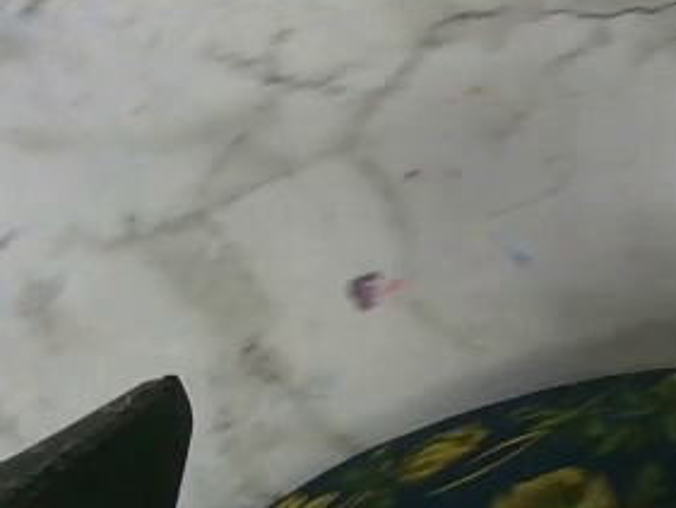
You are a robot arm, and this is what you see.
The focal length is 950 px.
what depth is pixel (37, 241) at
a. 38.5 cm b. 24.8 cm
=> b
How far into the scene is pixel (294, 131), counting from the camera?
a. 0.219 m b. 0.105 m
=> a
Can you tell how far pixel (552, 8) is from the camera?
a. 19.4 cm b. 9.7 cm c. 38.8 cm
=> a
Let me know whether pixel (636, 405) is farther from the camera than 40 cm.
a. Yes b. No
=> b
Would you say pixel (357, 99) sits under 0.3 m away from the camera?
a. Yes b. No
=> a
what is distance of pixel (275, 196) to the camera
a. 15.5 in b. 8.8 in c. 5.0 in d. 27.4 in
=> b
